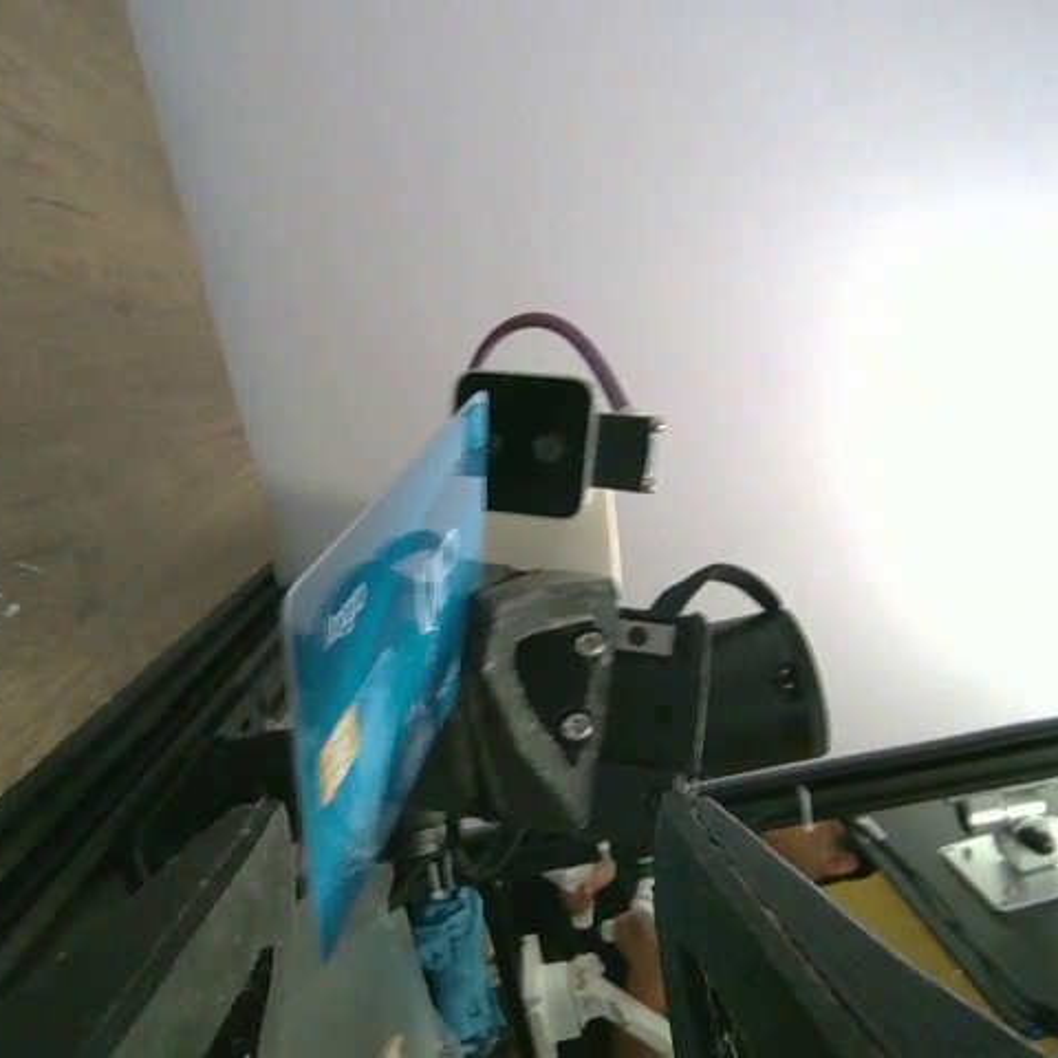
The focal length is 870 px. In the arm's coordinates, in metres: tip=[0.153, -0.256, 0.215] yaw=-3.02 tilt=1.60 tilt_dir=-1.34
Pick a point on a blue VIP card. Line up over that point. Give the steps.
Blue VIP card: pixel (375, 616)
Where the gripper would land: (312, 885)
Error right in the picture ≈ -0.020 m, ignoring height (the point only appears right of the landing spot because of the viewpoint)
Error up in the picture ≈ 0.026 m
Picture right, in the arm's axes = (cos(yaw), sin(yaw)) = (cos(-3.02), sin(-3.02)) = (-0.993, -0.121)
Picture up, in the arm's axes = (-sin(yaw), cos(yaw)) = (0.121, -0.993)
Move = error right × picture right + error up × picture up = -0.020 × (-0.993, -0.121) + 0.026 × (0.121, -0.993) = (0.023, -0.023) m
Target = tip + move = (0.153, -0.256) + (0.023, -0.023) = (0.176, -0.279) m
Distance to move = √(0.023² + (-0.023)²) = 0.033 m
Lined up already (within 0.02 m)? 0.033 ≥ 0.02, so no
